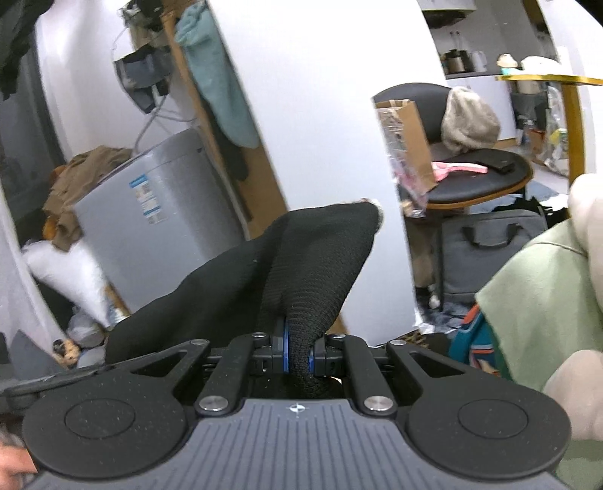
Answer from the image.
Of pixel <98, 440> and pixel <264, 140>, the one in front from the camera's view is pixel <98, 440>.
Relative to the camera, pixel <135, 126> sits at a depth of 101.9cm.
From the lens, pixel <380, 357> is about 8.6cm away.
From the lens, pixel <200, 147> is about 93.7cm away.
Relative to the camera, pixel <476, 356> sits at a depth of 42.9cm.
The distance from the camera to pixel <65, 323> is 85.5cm.
Pixel <200, 147> lies at a distance from pixel <264, 140> of about 51.8cm.
